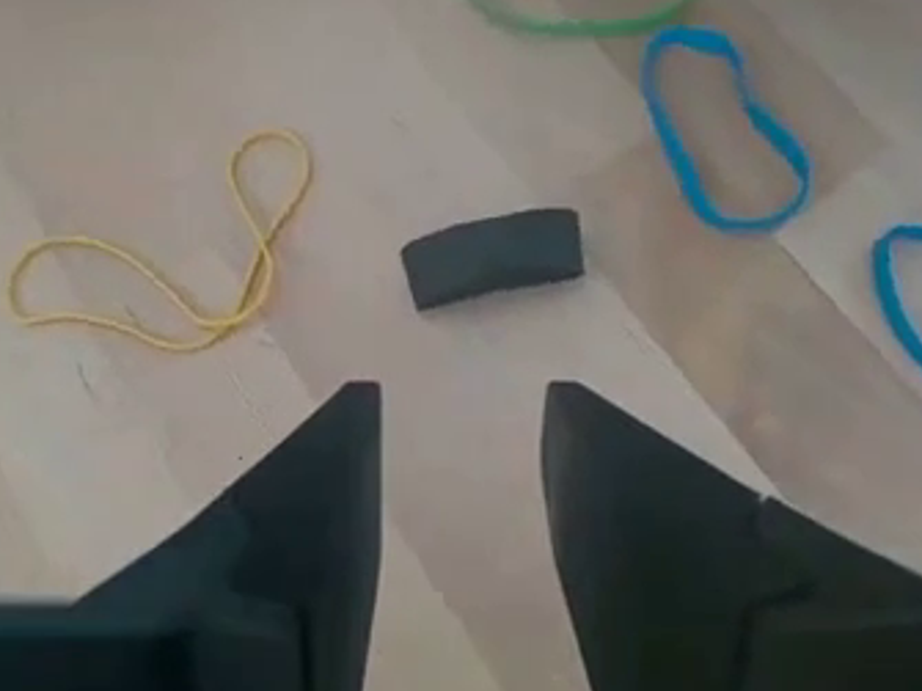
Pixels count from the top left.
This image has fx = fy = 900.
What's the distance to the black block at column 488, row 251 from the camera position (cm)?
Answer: Approx. 26.2 cm
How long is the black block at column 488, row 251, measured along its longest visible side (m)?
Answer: Approx. 0.051 m
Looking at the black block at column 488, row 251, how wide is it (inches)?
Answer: Approx. 0.9 in
